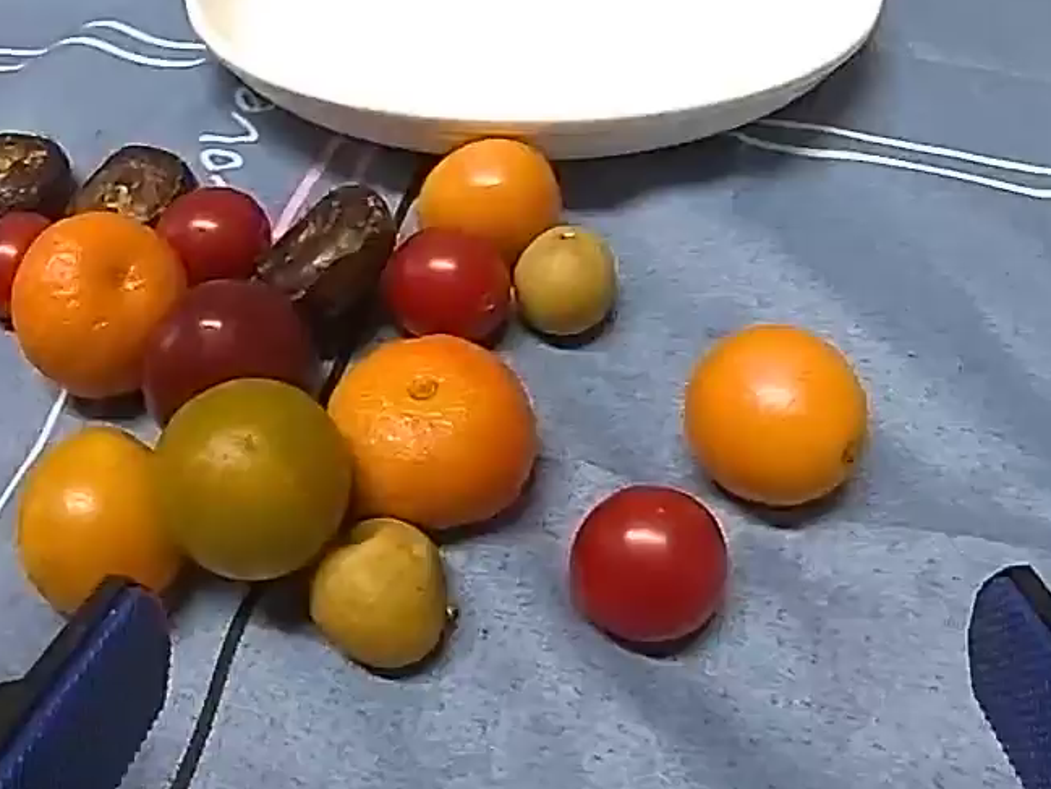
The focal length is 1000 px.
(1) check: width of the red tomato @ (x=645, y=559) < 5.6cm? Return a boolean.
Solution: True
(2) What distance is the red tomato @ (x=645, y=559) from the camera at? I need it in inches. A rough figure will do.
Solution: Approx. 7in
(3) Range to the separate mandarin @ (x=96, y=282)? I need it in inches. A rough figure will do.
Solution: Approx. 8in
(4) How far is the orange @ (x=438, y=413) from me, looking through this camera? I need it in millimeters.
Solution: Approx. 192mm
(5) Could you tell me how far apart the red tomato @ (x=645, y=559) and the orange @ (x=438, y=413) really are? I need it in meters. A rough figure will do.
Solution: Approx. 0.05m
